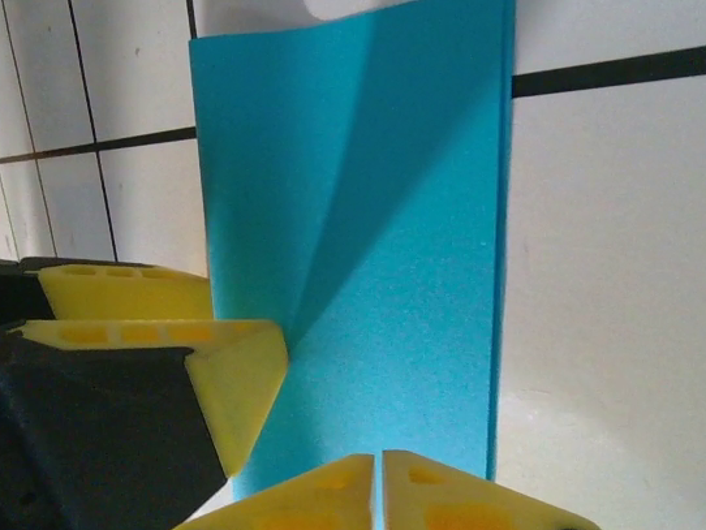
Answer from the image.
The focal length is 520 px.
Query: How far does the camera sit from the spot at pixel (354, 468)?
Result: 8.0cm
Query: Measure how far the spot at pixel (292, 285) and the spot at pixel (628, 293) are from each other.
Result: 8.9cm
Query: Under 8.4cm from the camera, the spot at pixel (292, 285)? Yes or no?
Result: no
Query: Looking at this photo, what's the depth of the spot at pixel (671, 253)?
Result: 8.0cm
